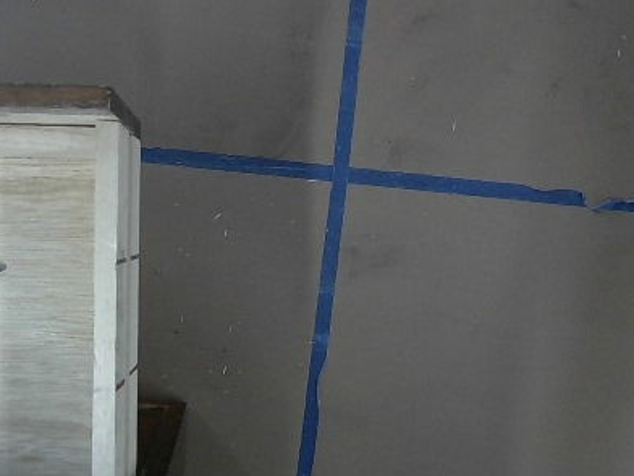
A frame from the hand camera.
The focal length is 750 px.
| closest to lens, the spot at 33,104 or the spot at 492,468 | the spot at 33,104 |
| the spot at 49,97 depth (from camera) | 27.9cm |
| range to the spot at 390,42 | 46.4cm |
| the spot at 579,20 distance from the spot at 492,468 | 28.5cm |
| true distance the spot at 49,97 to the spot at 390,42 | 24.3cm |
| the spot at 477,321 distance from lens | 48.3cm |
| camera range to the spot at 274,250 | 46.8cm |
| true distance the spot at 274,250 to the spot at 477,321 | 13.7cm |
